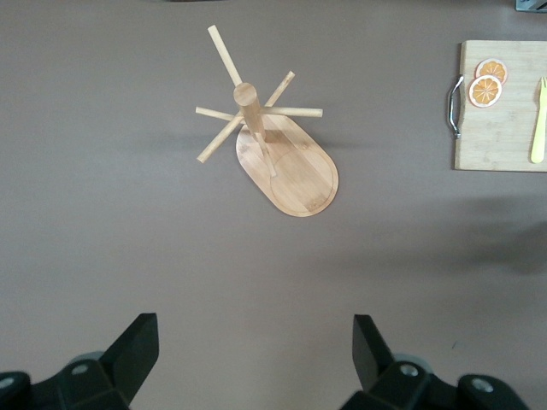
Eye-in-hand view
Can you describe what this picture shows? Two black robot grippers face a grey surface holding a wooden rack with pegs on an oval base and a board with orange slices and a yellow utensil on it.
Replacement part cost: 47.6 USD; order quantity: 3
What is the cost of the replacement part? 47.6 USD
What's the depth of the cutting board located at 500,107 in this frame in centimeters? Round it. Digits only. 61
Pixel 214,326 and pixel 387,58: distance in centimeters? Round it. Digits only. 62
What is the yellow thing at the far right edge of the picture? It is a yellow fork.
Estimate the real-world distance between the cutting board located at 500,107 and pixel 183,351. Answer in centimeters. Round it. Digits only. 77
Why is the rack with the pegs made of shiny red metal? It isn't; it's light wood.
